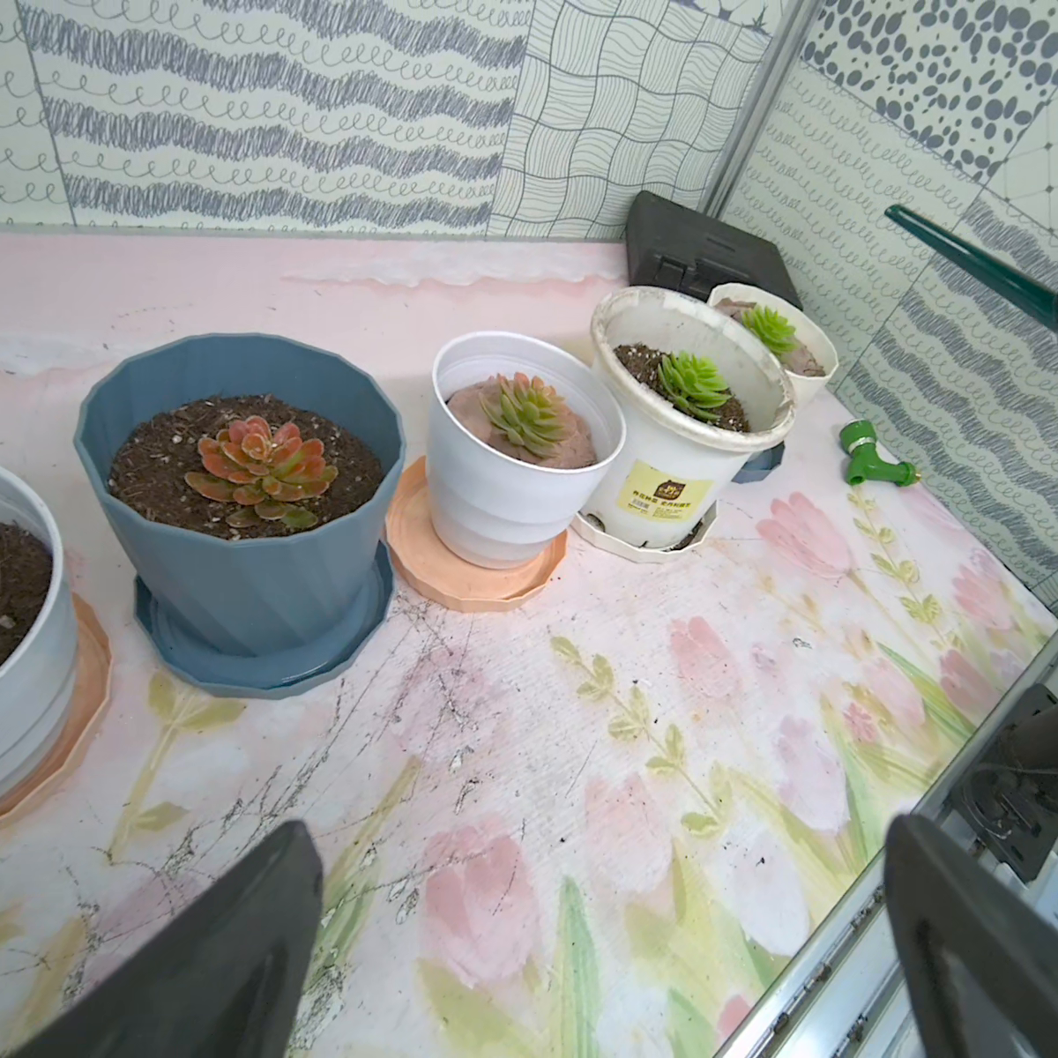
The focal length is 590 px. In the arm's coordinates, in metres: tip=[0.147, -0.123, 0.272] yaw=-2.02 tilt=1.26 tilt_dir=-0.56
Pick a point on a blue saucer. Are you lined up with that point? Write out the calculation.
Blue saucer: pixel (281, 674)
Going straight down, the gripper lands at: (425, 1037)
Offset right in the image ≈ -0.112 m
Offset up in the image ≈ 0.147 m
Image right, in the arm's axes = (cos(yaw), sin(yaw)) = (cos(-2.02), sin(-2.02)) = (-0.434, -0.901)
Image up, in the arm's axes = (-sin(yaw), cos(yaw)) = (0.901, -0.434)
Move = offset right * image right + offset up * image up = -0.112 * (-0.434, -0.901) + 0.147 * (0.901, -0.434) = (0.181, 0.037) m
New position = tip + move = (0.147, -0.123) + (0.181, 0.037) = (0.328, -0.086) m
Distance to move = sqrt(0.181^2 + 0.037^2) = 0.185 m
Lined up (within 0.02 m)? 0.185 >= 0.02, so no
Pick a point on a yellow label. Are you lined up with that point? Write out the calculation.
Yellow label: pixel (663, 497)
Going straight down, the gripper lands at: (425, 1037)
Offset right in the image ≈ 0.110 m
Offset up in the image ≈ 0.294 m
Image right, in the arm's axes = (cos(yaw), sin(yaw)) = (cos(-2.02), sin(-2.02)) = (-0.434, -0.901)
Image up, in the arm's axes = (-sin(yaw), cos(yaw)) = (0.901, -0.434)
Move = offset right * image right + offset up * image up = 0.110 * (-0.434, -0.901) + 0.294 * (0.901, -0.434) = (0.217, -0.227) m
New position = tip + move = (0.147, -0.123) + (0.217, -0.227) = (0.364, -0.350) m
Distance to move = sqrt(0.217^2 + (-0.227)^2) = 0.314 m
Lined up (within 0.02 m)? 0.314 >= 0.02, so no
